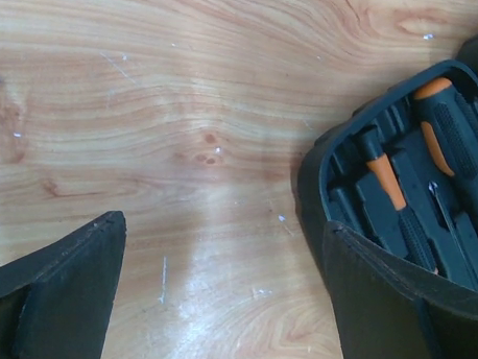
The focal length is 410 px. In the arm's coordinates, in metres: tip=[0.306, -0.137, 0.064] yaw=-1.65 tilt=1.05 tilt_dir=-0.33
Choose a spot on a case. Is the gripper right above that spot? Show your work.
Case: pixel (430, 235)
Going straight down, the gripper lands at: (179, 226)
Offset right in the image ≈ 0.141 m
Offset up in the image ≈ -0.002 m
Image right, in the arm's axes = (cos(yaw), sin(yaw)) = (cos(-1.65), sin(-1.65)) = (-0.079, -0.997)
Image up, in the arm's axes = (-sin(yaw), cos(yaw)) = (0.997, -0.079)
Move = offset right × image right + offset up × image up = 0.141 × (-0.079, -0.997) + (-0.002) × (0.997, -0.079) = (-0.013, -0.140) m
Goal = tip + move = (0.306, -0.137) + (-0.013, -0.140) = (0.293, -0.277) m
Length of the move = √((-0.013)² + (-0.140)²) = 0.141 m
Lined up (within 0.02 m)? 0.141 ≥ 0.02, so no
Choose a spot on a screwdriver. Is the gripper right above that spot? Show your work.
Screwdriver: pixel (369, 146)
Going straight down, the gripper lands at: (179, 226)
Offset right in the image ≈ 0.096 m
Offset up in the image ≈ 0.045 m
Image right, in the arm's axes = (cos(yaw), sin(yaw)) = (cos(-1.65), sin(-1.65)) = (-0.079, -0.997)
Image up, in the arm's axes = (-sin(yaw), cos(yaw)) = (0.997, -0.079)
Move = offset right × image right + offset up × image up = 0.096 × (-0.079, -0.997) + 0.045 × (0.997, -0.079) = (0.037, -0.099) m
Goal = tip + move = (0.306, -0.137) + (0.037, -0.099) = (0.343, -0.236) m
Length of the move = √(0.037² + (-0.099)²) = 0.106 m
Lined up (within 0.02 m)? 0.106 ≥ 0.02, so no
